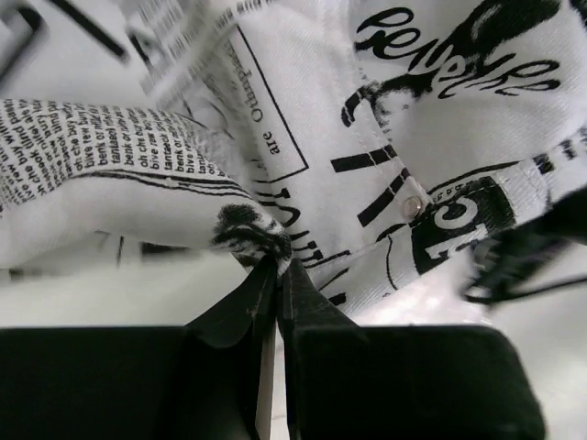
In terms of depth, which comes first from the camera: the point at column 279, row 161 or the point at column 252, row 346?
the point at column 252, row 346

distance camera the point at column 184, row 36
around 15.9 centimetres

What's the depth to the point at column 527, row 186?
around 15.0 centimetres

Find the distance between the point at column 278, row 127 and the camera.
around 16.4 centimetres

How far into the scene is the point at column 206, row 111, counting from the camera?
around 16.9 centimetres

